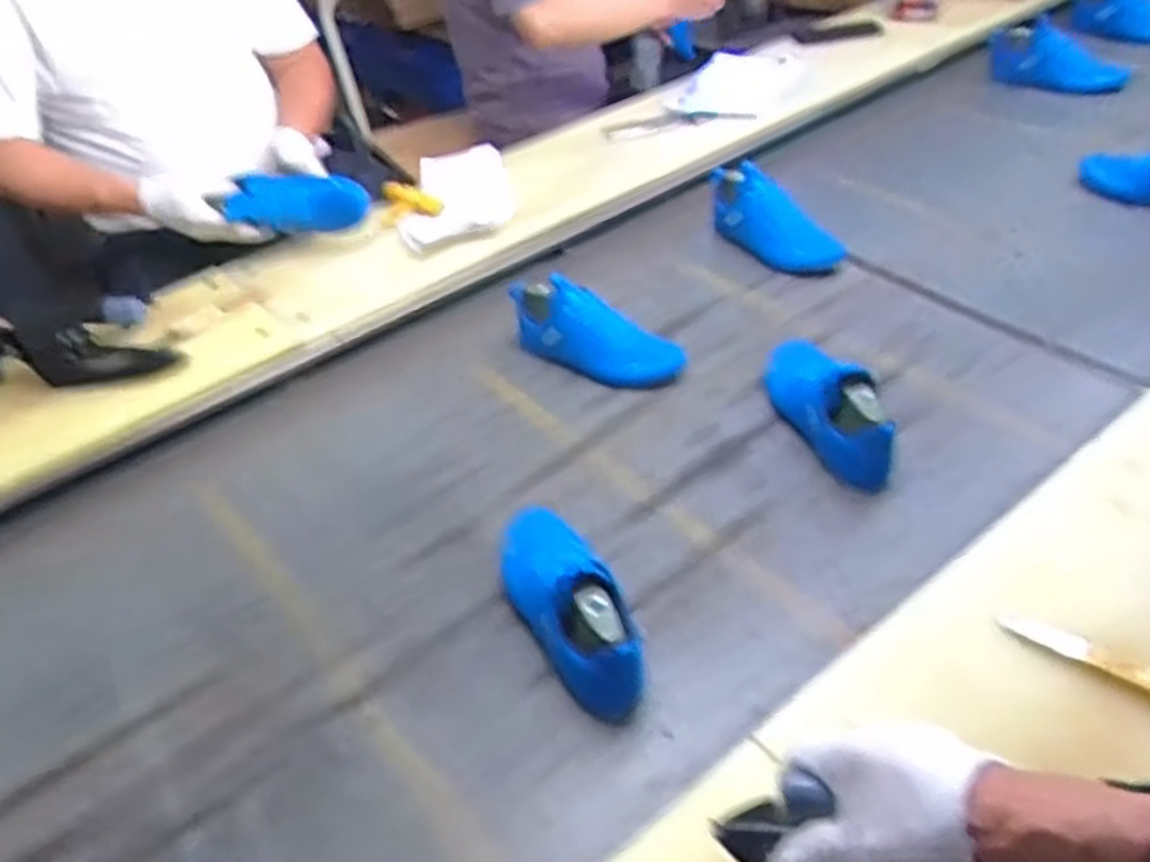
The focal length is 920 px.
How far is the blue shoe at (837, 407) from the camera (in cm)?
97.5
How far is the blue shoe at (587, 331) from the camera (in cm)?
115.3
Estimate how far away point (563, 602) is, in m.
0.761
